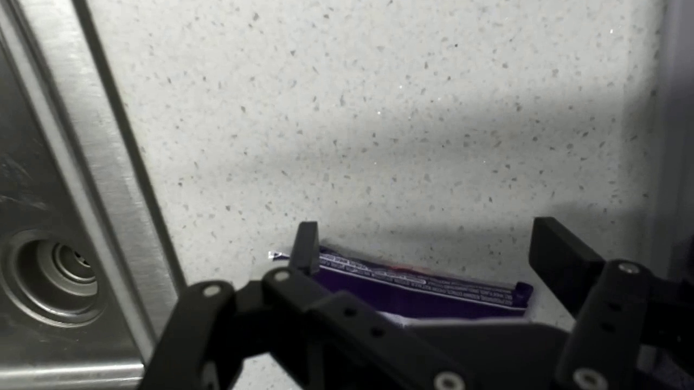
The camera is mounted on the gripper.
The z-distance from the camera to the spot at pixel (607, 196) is 8 in.
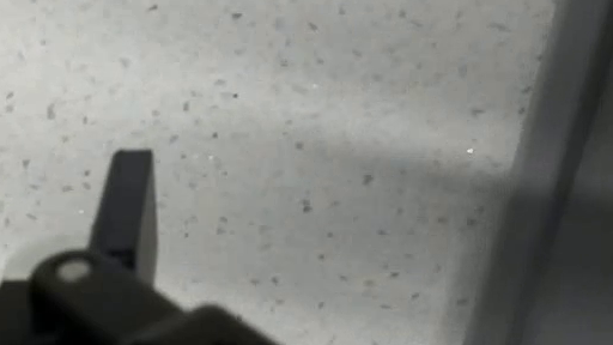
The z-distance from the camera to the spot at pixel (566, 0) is 8 in.
